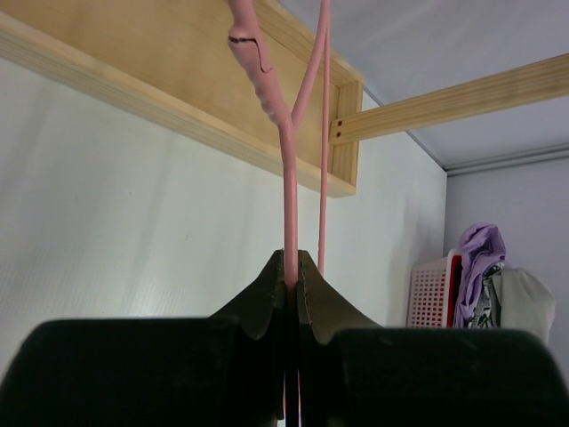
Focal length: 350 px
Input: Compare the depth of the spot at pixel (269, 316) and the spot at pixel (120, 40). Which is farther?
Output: The spot at pixel (120, 40)
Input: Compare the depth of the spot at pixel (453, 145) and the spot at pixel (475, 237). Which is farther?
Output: The spot at pixel (453, 145)
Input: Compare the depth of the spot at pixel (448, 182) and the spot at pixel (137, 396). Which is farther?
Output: The spot at pixel (448, 182)
